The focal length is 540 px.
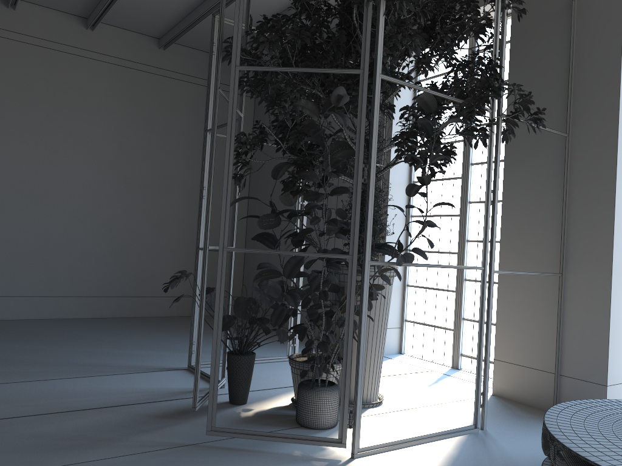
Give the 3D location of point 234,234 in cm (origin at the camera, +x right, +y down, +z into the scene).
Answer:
(-63, 1, 442)

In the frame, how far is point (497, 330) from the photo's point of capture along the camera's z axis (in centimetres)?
481

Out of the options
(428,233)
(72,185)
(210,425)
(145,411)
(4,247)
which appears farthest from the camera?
(72,185)

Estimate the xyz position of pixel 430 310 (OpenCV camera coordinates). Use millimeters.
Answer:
(1380, 902, 6226)

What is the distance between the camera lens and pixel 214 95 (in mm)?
3672

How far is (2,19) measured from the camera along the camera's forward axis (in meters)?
7.17

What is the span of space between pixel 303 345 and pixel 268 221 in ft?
9.73

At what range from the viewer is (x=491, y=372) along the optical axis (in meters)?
5.49

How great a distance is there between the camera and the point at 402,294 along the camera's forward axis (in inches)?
258

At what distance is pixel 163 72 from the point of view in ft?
27.7

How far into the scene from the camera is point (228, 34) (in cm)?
803

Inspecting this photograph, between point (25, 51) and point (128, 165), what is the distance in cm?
202

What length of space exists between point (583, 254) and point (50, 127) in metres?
6.85

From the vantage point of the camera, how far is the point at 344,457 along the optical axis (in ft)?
10.2

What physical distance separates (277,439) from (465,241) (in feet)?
11.4

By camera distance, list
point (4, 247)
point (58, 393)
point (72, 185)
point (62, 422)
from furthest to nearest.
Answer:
1. point (72, 185)
2. point (4, 247)
3. point (58, 393)
4. point (62, 422)

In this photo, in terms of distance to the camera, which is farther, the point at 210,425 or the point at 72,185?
the point at 72,185

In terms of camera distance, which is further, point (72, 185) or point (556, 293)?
point (72, 185)

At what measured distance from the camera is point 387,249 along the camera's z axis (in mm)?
3881

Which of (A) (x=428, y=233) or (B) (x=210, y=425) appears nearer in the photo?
(B) (x=210, y=425)

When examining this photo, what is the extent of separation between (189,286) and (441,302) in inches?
170

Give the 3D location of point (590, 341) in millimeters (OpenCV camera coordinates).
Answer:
(2146, 832, 4132)

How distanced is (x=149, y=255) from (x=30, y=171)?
6.67ft
